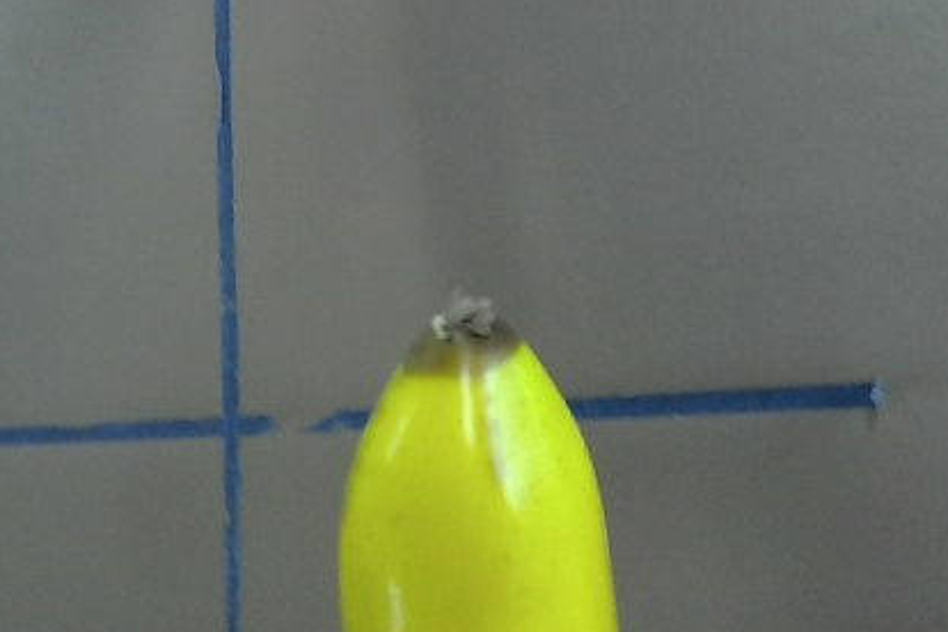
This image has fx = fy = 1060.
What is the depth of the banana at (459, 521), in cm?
14.6
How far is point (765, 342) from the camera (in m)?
0.453
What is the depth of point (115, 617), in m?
0.547
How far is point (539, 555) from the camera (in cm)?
13.7
